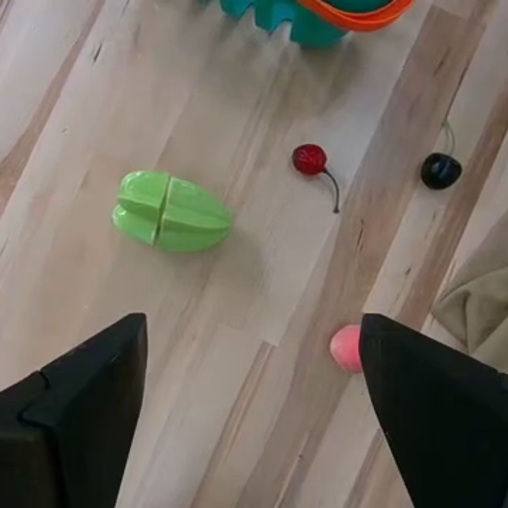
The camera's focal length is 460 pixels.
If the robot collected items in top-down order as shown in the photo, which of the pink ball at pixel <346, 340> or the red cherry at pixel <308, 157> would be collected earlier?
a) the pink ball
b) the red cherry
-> b
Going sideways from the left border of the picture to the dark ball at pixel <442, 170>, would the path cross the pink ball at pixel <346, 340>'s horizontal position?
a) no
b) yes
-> b
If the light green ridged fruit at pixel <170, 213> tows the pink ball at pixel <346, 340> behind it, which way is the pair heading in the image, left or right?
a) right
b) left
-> b
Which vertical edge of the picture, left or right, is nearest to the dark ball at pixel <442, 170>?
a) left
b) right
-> b
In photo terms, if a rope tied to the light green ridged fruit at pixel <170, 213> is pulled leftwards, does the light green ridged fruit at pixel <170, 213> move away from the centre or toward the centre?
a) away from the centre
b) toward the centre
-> a
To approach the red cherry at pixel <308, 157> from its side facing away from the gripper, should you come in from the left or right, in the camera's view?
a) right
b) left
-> a
